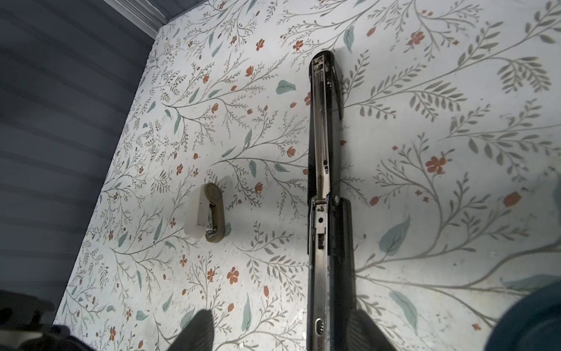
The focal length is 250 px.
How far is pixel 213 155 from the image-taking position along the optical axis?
356 millimetres

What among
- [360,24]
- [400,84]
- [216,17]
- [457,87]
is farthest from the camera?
[216,17]

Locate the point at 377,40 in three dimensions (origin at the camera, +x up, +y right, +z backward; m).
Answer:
(0.126, 0.096, -0.252)

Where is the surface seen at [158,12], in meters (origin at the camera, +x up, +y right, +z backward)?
(0.390, -0.313, -0.653)

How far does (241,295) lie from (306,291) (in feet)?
0.251

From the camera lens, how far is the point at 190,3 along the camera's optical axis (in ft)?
1.972

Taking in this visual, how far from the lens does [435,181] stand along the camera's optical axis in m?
0.186

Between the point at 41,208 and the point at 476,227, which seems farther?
the point at 41,208

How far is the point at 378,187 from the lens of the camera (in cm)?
21.0

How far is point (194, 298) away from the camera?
298mm

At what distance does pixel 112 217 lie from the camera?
0.489m

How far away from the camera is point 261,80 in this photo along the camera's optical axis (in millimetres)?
341

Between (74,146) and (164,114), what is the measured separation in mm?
255

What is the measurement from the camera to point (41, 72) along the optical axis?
51.7 centimetres

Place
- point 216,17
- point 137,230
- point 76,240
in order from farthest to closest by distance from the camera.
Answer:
1. point 76,240
2. point 216,17
3. point 137,230

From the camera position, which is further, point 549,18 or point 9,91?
point 9,91

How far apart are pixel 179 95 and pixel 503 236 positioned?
48.4 centimetres

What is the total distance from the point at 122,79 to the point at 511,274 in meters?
0.768

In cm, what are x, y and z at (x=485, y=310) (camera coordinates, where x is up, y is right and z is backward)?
(-7.6, 12.4, -15.1)

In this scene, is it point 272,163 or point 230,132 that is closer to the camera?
point 272,163

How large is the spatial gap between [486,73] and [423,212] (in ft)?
0.350

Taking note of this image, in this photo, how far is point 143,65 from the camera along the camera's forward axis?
67.1 centimetres

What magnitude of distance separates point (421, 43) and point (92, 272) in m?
0.608
